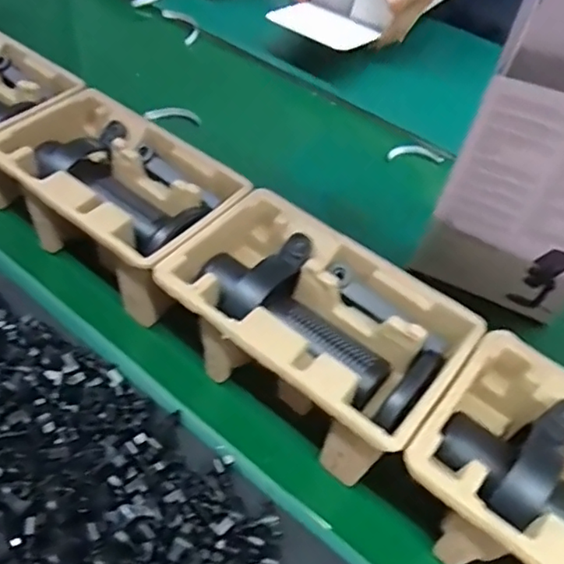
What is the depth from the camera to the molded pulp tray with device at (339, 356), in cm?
49.1
